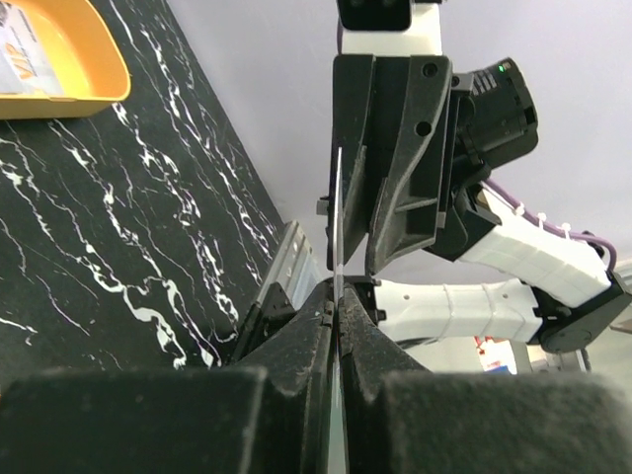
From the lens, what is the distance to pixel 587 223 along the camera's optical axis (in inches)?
28.13

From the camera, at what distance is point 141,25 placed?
20.56 inches

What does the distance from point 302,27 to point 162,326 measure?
47.1cm

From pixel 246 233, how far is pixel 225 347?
0.597 feet

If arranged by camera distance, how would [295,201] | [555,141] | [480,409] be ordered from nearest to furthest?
[480,409]
[555,141]
[295,201]

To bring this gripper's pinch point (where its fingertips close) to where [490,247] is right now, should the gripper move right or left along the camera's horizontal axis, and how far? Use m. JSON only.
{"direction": "right", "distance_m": 0.153}

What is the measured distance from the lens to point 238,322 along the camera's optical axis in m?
0.500

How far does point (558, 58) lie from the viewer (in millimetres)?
588

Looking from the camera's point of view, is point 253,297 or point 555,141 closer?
point 253,297

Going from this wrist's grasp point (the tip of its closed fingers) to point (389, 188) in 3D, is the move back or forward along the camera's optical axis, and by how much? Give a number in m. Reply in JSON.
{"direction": "forward", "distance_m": 0.050}

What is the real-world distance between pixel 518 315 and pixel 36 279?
0.458 metres

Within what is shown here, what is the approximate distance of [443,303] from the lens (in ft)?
1.578

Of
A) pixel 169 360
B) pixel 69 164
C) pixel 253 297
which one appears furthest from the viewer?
pixel 253 297

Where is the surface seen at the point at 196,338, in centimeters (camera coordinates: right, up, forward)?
(-11.5, -9.8, 41.8)

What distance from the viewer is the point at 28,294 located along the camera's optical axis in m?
0.279

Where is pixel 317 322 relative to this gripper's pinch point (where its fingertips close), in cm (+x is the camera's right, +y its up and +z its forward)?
(-0.6, -0.2, -4.5)

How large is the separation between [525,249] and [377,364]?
366 millimetres

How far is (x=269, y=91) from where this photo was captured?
26.66 inches

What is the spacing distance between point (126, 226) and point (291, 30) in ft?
1.335

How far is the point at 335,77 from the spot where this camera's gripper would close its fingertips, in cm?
13.2

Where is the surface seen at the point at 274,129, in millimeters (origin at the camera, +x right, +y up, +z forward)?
(-68, 175, 704)

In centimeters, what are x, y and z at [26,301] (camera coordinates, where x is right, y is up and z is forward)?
(-18.2, -4.1, 27.7)

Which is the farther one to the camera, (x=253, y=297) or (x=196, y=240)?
(x=253, y=297)

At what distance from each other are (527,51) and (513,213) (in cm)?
33.4

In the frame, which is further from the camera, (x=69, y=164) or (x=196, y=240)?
(x=196, y=240)

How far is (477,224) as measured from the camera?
35.8 centimetres

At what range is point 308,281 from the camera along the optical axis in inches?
29.53
